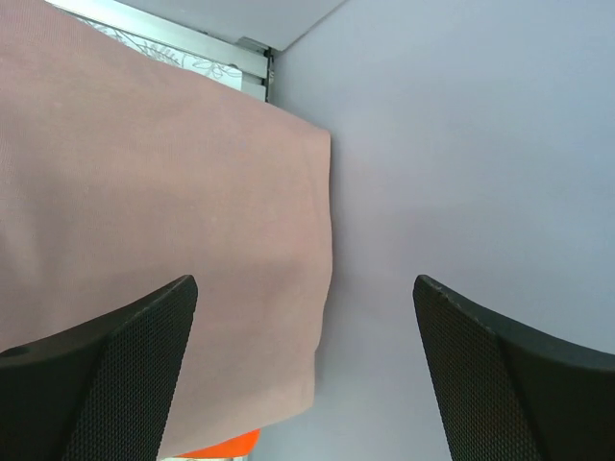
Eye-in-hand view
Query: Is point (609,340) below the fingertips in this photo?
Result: Yes.
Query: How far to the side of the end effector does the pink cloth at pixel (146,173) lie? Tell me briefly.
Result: Should be 8.1 centimetres to the left.
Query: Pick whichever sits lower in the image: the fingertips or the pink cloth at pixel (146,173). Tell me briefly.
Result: In the image, the fingertips appear lower than the pink cloth at pixel (146,173).
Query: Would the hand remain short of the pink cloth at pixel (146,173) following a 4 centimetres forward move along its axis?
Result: yes
